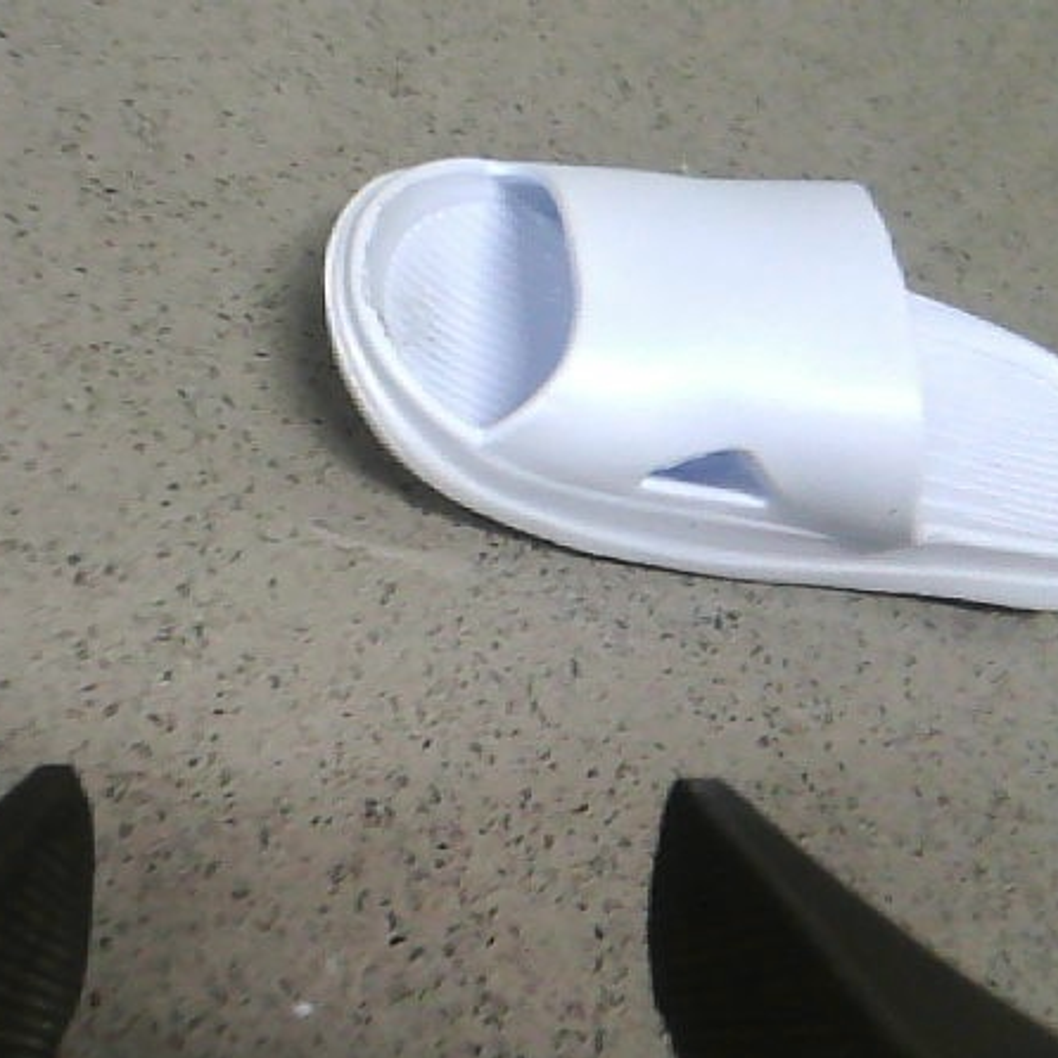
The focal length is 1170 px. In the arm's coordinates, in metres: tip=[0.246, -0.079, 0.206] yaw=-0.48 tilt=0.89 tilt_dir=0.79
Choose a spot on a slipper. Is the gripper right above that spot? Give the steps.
Slipper: at (655, 368)
Going straight down, the gripper lands at: (161, 962)
Offset right in the picture ≈ 0.080 m
Offset up in the picture ≈ 0.114 m
Picture right, in the arm's axes = (cos(yaw), sin(yaw)) = (cos(-0.48), sin(-0.48)) = (0.887, -0.462)
Picture up, in the arm's axes = (-sin(yaw), cos(yaw)) = (0.462, 0.887)
Move = offset right × picture right + offset up × picture up = 0.080 × (0.887, -0.462) + 0.114 × (0.462, 0.887) = (0.124, 0.064) m
New position = tip + move = (0.246, -0.079) + (0.124, 0.064) = (0.370, -0.015) m
Distance to move = √(0.124² + 0.064²) = 0.140 m
Lined up (within 0.02 m)? 0.140 ≥ 0.02, so no
